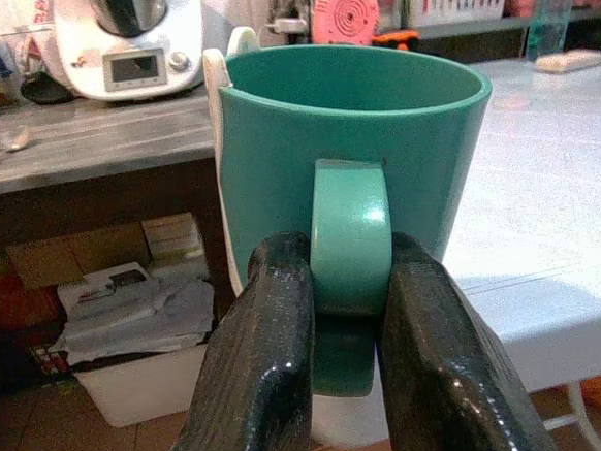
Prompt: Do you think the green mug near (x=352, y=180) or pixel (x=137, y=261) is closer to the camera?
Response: The green mug near (x=352, y=180) is nearer the lens.

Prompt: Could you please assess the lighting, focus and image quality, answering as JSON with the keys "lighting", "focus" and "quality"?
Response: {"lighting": "bright on the white surface at right, with dark shadows under the counter at left", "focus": "the nearby objects are fairly clear, while the background is softer", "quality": "somewhat grainy and low in resolution"}

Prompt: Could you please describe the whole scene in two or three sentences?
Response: Two dark gripper fingers are closed around the handle of a teal mug, which is upright with its open top visible. Behind it are a grey countertop with a white appliance that has a small screen and a knob, and a white surface to the right. Below the counter on the left, a white bin holds what looks like folded cloth or paper, with a tiled floor beneath.

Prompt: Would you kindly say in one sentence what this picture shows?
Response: The picture shows a gripper with dark fingers holding a teal mug by its handle in what looks like a kitchen or work area.

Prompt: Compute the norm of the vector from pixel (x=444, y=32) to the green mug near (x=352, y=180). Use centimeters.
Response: Best guess: 92.9 cm.

